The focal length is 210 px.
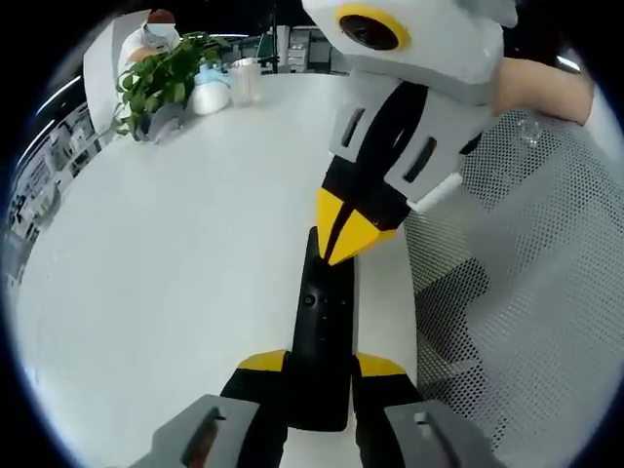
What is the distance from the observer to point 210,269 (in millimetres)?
157

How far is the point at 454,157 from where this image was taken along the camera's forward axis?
0.070 m

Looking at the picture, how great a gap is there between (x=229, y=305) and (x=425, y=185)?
0.493 feet

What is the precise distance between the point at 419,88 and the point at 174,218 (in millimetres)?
251

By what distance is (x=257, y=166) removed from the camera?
24.5cm

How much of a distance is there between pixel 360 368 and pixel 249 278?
11.0 cm

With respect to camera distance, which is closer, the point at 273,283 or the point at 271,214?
the point at 273,283

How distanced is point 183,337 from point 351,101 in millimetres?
198

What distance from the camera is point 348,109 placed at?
9.8 centimetres

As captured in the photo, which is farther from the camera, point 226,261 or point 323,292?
point 226,261

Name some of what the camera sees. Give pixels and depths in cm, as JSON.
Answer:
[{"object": "remote control", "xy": [322, 336], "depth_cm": 11.6}, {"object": "bench", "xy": [176, 254], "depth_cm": 16.2}]

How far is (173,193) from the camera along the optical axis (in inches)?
8.34

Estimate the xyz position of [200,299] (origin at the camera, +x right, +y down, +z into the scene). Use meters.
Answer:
(-0.099, 0.039, 0.141)

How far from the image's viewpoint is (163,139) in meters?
0.326

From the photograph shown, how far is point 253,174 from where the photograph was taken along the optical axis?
235 mm

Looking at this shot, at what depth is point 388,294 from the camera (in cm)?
15.5

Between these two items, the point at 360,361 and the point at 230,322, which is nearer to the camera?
the point at 360,361

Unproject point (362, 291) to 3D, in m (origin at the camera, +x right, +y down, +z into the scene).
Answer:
(0.030, 0.031, 0.156)
